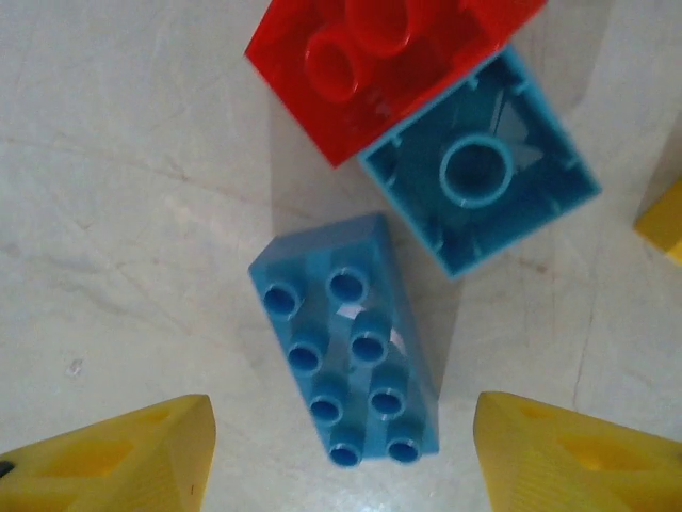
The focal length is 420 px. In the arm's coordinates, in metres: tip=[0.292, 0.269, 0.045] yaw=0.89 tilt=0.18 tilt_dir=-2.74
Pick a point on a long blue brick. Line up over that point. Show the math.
Long blue brick: pixel (346, 352)
Spot straight below the gripper: (350, 380)
Error right in the image: about 0.000 m
Error up in the image: about 0.008 m
Image right, in the arm's axes = (cos(yaw), sin(yaw)) = (cos(0.89), sin(0.89)) = (0.629, 0.777)
Image up, in the arm's axes = (-sin(yaw), cos(yaw)) = (-0.777, 0.629)
Move = error right * image right + error up * image up = 0.000 * (0.629, 0.777) + 0.008 * (-0.777, 0.629) = (-0.006, 0.005) m
Goal = tip + move = (0.292, 0.269) + (-0.006, 0.005) = (0.286, 0.274) m
Length of the move = sqrt((-0.006)^2 + 0.005^2) = 0.008 m
Already lined up (within 0.02 m)? 0.008 < 0.02, so yes
